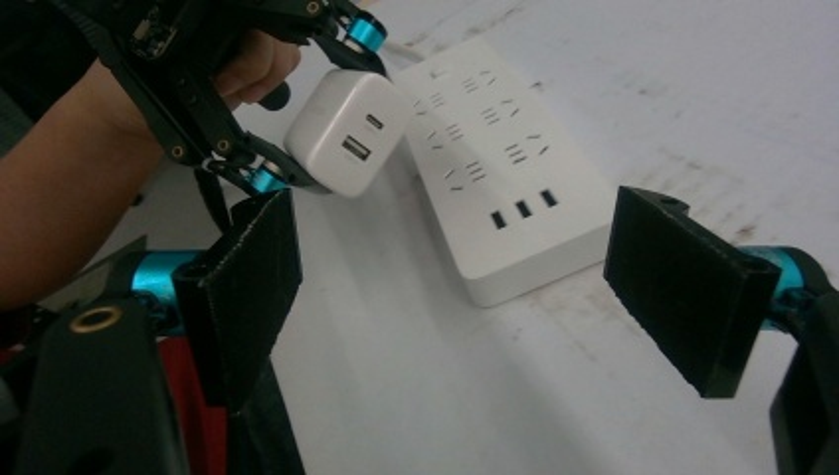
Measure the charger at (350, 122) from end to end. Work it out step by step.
Real size ≈ 4.7 cm
Edges: (314, 178), (382, 76)
Size in the image = √((382 − 314)² + (178 − 76)²) = 123 px
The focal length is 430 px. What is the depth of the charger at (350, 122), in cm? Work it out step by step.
Depth = focal length × real size / size in the image = 430 × 4.7 / 123 = 16.4 cm
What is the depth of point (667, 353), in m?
0.090
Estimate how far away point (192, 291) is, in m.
0.070
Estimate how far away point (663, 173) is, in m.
0.243
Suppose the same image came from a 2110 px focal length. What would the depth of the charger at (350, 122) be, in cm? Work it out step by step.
Depth = focal length × real size / size in the image = 2110 × 4.7 / 123 = 80.6 cm
